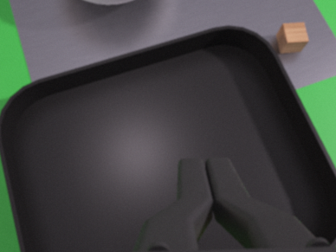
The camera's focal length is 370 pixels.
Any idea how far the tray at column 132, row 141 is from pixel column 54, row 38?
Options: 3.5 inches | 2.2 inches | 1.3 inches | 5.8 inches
5.8 inches
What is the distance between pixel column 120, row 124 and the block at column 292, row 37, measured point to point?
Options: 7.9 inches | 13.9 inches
7.9 inches
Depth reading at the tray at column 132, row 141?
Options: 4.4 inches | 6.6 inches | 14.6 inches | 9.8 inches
14.6 inches
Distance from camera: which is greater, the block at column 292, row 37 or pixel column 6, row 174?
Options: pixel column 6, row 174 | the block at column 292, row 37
the block at column 292, row 37
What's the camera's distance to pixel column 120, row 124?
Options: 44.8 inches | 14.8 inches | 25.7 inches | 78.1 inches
14.8 inches
